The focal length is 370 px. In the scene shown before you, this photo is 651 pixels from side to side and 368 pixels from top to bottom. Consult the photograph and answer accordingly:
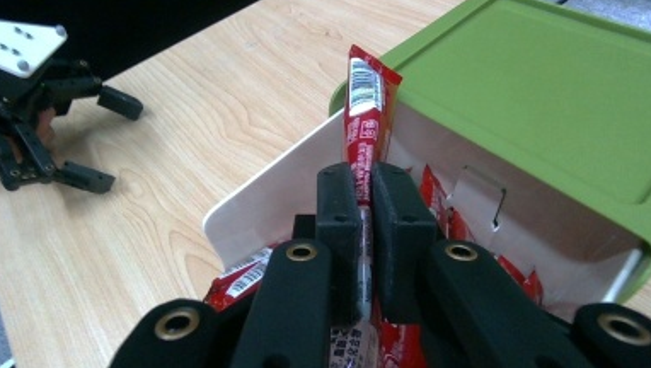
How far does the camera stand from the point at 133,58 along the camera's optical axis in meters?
0.703

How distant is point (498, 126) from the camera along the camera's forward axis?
0.161 metres

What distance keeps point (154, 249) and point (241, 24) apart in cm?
32.6

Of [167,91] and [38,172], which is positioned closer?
[38,172]

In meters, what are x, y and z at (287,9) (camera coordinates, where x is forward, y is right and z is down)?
(0.492, -0.051, -0.235)

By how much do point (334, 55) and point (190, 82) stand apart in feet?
0.548

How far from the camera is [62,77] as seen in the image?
335 millimetres

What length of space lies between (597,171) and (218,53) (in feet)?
1.355

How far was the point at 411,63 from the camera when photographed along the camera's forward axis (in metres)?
0.193

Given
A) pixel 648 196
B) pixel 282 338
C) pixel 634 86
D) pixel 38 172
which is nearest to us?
pixel 282 338

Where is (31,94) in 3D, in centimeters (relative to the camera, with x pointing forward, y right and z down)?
(30.0, -24.2, -7.4)

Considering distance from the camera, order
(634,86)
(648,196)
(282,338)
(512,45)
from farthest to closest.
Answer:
(512,45)
(634,86)
(648,196)
(282,338)

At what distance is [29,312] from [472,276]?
1.066 feet

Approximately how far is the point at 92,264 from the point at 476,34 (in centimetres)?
31.3

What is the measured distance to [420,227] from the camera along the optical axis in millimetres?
74

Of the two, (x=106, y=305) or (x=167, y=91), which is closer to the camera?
(x=106, y=305)

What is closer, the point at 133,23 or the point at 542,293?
the point at 542,293

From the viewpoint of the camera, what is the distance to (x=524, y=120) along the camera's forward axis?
0.162m

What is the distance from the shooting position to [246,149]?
0.344 meters

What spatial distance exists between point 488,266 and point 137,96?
17.17 inches

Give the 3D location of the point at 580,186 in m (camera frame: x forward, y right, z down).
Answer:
(0.136, 0.094, 0.001)

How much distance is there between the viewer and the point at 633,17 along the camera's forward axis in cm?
133.1

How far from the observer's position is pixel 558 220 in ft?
0.594
